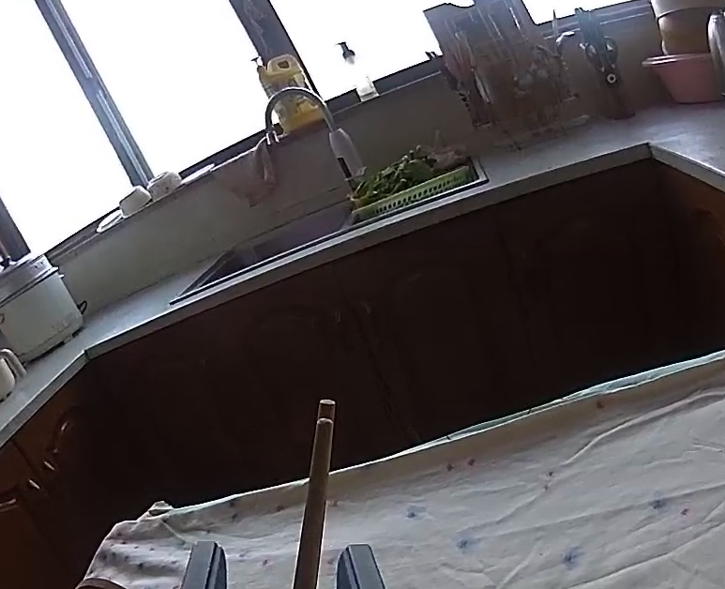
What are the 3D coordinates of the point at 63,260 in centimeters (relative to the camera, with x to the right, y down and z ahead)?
(-108.9, -16.3, 193.9)

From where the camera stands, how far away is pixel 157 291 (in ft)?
5.455

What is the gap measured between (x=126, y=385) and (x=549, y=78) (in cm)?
134.1

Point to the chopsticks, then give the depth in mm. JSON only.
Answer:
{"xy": [311, 527], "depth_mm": 150}

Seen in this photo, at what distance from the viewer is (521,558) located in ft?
1.102

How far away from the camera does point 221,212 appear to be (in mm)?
1772

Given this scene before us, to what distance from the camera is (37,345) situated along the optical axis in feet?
5.208

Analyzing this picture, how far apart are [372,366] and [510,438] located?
2.781 feet

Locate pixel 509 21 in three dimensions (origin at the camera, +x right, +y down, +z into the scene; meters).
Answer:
(0.393, -0.711, 1.338)

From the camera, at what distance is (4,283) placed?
1569mm

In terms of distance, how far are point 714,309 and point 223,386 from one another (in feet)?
3.610

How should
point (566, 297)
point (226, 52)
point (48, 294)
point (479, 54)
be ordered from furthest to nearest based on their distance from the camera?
point (226, 52)
point (48, 294)
point (479, 54)
point (566, 297)

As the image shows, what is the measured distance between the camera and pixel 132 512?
52.75 inches

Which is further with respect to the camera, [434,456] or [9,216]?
[9,216]

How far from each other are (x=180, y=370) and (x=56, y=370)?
330 mm

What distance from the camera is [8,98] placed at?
1909 mm

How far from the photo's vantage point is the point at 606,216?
3.568 ft

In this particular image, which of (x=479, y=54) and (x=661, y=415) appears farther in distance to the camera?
(x=479, y=54)
